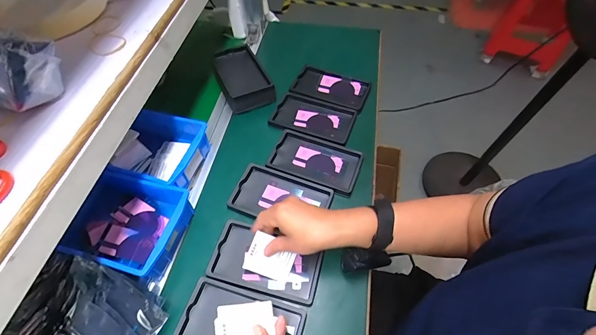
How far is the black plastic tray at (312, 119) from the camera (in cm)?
62.6
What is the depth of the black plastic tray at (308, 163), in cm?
56.3
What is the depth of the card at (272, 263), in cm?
45.2
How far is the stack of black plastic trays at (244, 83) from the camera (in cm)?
66.8
